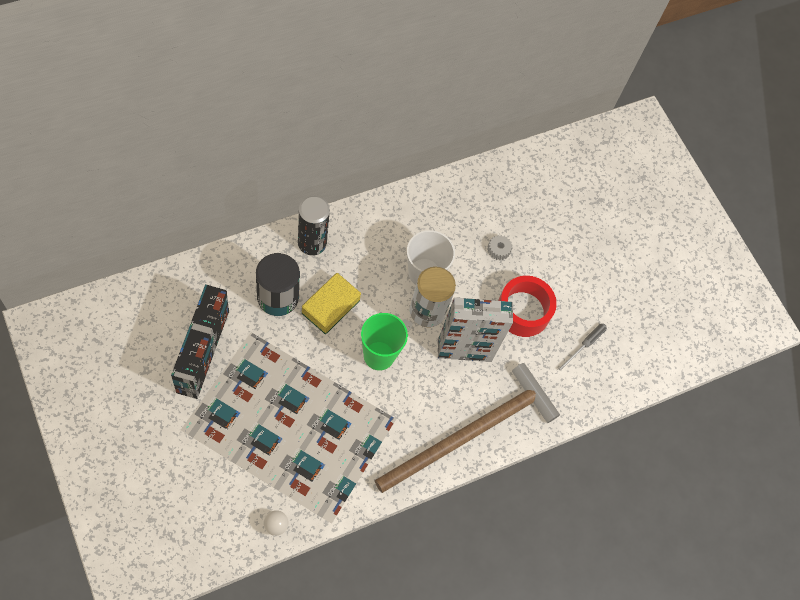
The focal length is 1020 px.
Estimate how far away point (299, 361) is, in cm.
177.2
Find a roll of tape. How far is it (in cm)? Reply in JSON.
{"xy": [539, 293], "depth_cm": 185.0}
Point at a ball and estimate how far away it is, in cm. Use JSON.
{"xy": [276, 523], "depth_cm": 161.7}
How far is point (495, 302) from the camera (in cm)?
165.4
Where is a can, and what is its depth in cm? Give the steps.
Position in the image: (277, 284)
Endpoints: (256, 284), (298, 284)
Apparent size = 298 - 256 = 42 px
Real size ≈ 7.0 cm
Distance from the camera = focal length × real size / apparent size = 1020 × 7.0 / 42 = 170.0 cm
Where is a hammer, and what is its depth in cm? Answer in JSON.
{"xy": [475, 428], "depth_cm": 173.1}
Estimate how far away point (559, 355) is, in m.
1.829
